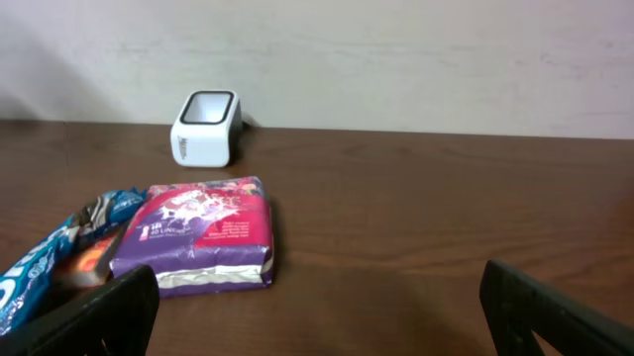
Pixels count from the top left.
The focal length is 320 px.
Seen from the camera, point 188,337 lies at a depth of 26 cm.
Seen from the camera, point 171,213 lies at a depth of 30 cm.
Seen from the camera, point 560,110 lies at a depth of 54 cm.
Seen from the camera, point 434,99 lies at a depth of 56 cm.
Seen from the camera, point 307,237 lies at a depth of 35 cm.
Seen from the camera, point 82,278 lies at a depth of 28 cm.
